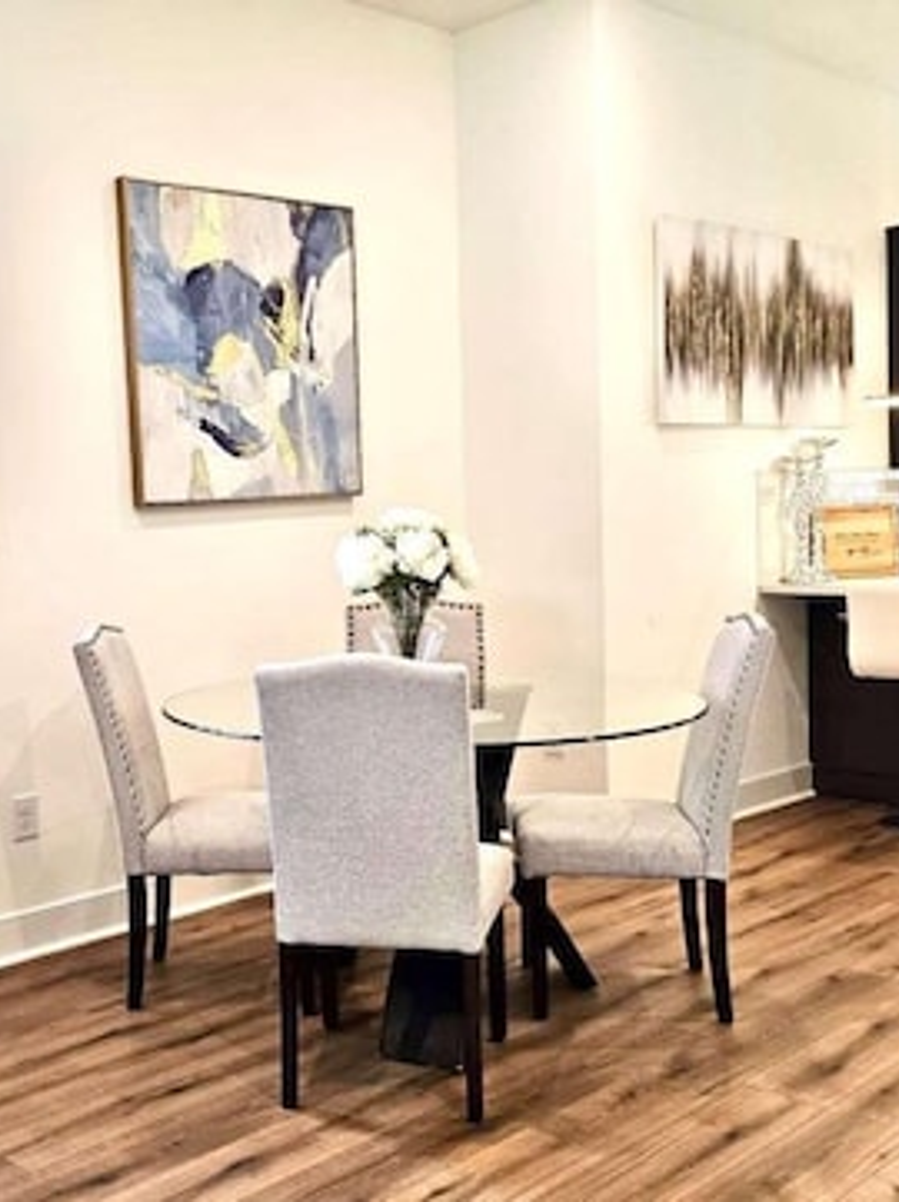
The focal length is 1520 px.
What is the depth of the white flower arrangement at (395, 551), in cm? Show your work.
Endpoints: (333, 559), (473, 556)
True size ≈ 32.7 cm
Apparent size = √((473 - 333)² + (559 - 556)²) = 140 px
Depth = focal length × true size / apparent size = 1520 × 32.7 / 140 = 355.0 cm
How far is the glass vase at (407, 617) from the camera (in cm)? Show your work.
Endpoints: (407, 576), (407, 658)
True size ≈ 19.6 cm
Apparent size = 658 - 576 = 82 px
Depth = focal length × true size / apparent size = 1520 × 19.6 / 82 = 363.3 cm
